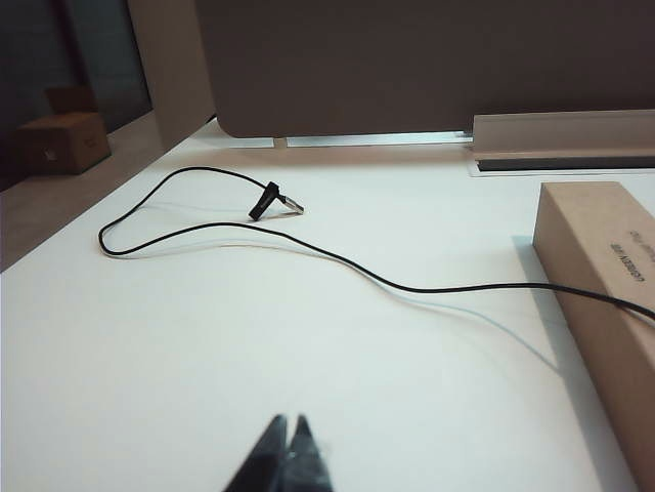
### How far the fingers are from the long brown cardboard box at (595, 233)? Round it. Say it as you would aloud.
Thirty-two centimetres.

